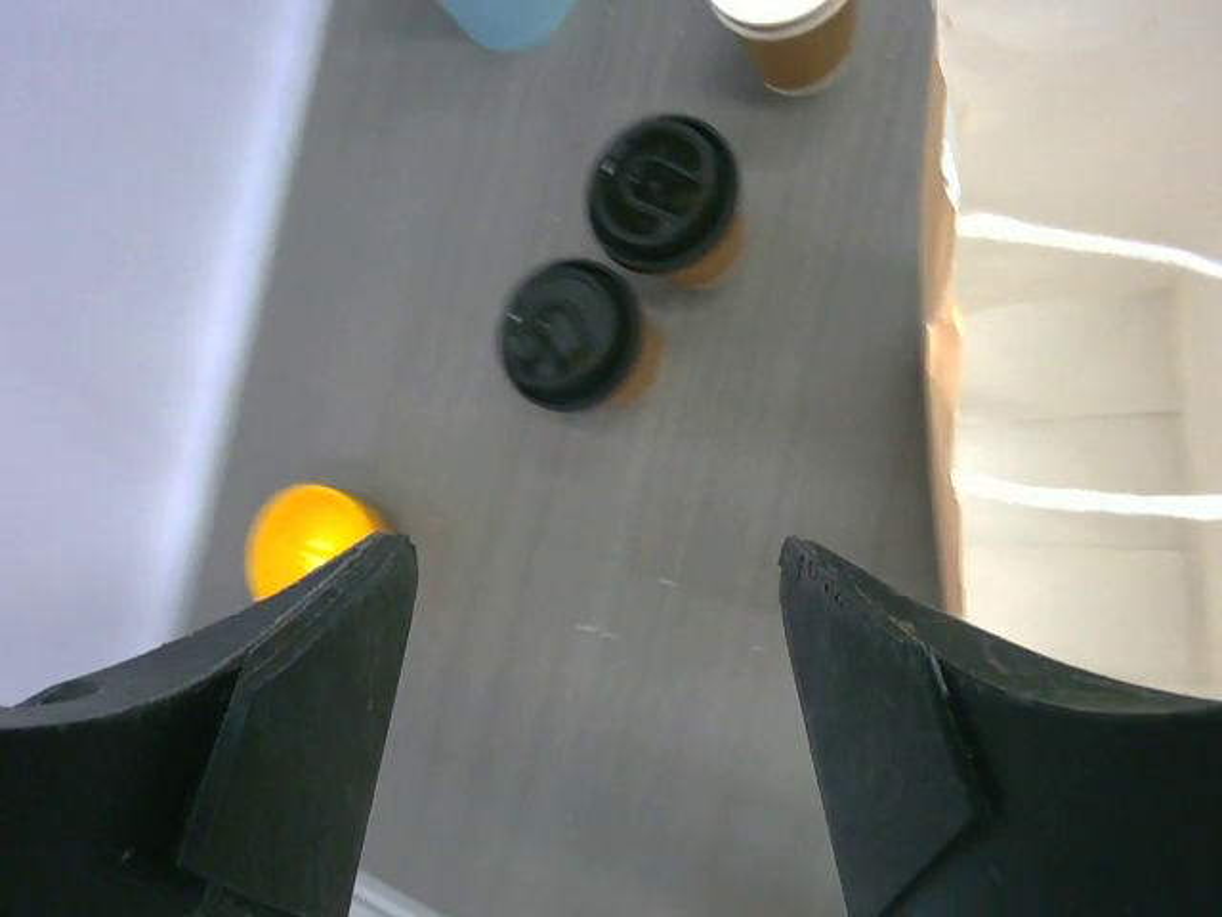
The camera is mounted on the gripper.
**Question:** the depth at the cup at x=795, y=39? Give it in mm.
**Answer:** 404 millimeters

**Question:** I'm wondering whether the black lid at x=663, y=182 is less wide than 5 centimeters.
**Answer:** no

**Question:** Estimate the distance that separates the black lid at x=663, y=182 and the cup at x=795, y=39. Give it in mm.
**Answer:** 106 millimeters

